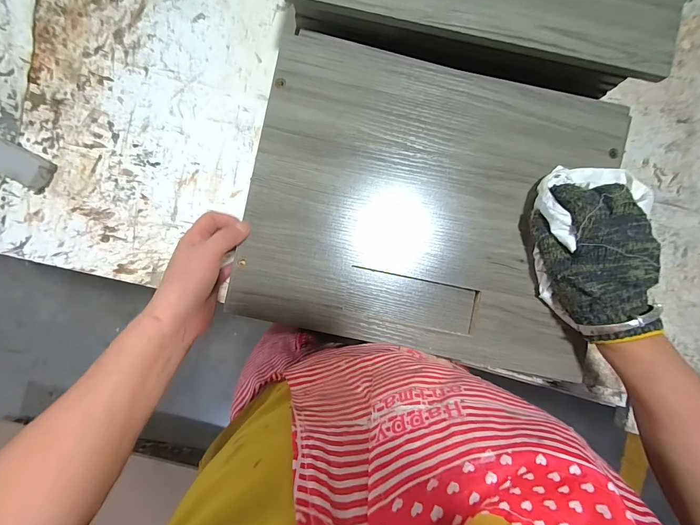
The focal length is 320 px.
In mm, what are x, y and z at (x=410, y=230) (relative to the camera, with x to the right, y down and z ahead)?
(65, -34, 344)

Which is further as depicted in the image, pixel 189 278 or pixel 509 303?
pixel 509 303

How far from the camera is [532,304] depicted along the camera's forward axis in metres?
0.34

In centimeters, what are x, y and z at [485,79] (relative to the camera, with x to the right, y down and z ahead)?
(14.6, -19.7, 34.6)

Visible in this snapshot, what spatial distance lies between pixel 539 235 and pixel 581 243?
0.04 m

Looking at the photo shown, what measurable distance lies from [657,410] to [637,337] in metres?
0.06

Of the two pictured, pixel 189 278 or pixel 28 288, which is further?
pixel 28 288

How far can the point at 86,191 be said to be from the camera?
1.268 ft

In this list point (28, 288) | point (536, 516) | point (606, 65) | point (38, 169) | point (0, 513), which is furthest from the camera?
point (28, 288)

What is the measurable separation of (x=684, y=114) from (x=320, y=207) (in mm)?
491

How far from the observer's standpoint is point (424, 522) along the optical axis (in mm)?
133

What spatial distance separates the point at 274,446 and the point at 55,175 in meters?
0.43

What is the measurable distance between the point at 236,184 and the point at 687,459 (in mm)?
491

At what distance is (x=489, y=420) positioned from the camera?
17.5cm

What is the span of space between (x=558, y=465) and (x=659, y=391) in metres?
0.20

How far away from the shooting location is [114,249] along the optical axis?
1.275 feet

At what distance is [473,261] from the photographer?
0.34m

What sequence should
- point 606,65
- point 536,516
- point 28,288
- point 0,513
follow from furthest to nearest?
point 28,288, point 606,65, point 0,513, point 536,516

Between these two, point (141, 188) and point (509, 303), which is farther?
point (141, 188)

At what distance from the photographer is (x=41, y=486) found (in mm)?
210

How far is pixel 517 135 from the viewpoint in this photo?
34.4 centimetres

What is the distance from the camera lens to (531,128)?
0.34 m

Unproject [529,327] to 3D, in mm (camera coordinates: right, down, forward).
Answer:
(187, 67, 341)
